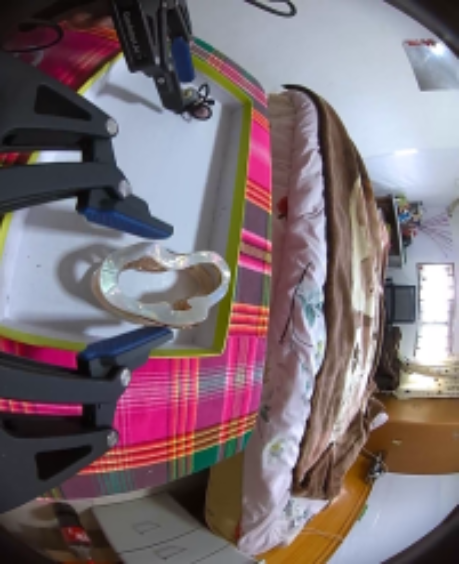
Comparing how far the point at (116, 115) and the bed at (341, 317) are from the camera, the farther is the bed at (341, 317).
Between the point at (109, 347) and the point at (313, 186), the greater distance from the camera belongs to the point at (313, 186).
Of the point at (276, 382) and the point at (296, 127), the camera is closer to the point at (276, 382).
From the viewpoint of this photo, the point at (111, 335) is 12.7 cm away.
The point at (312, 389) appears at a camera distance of 44.2 cm.
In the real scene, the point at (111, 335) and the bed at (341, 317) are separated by 65.2 cm, point to point.
